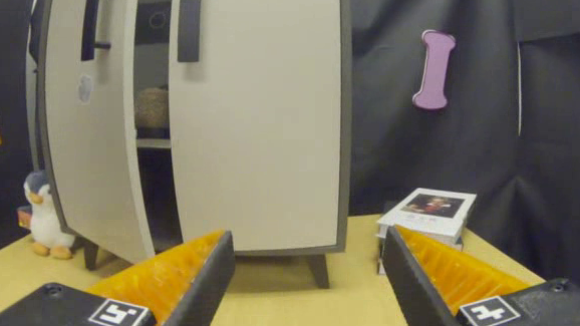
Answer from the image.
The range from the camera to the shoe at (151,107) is 45.2 centimeters.
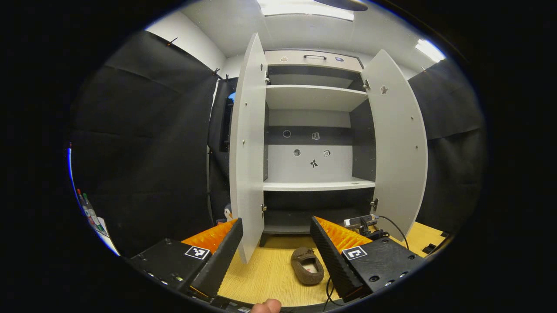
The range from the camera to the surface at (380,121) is 41.8 centimeters.
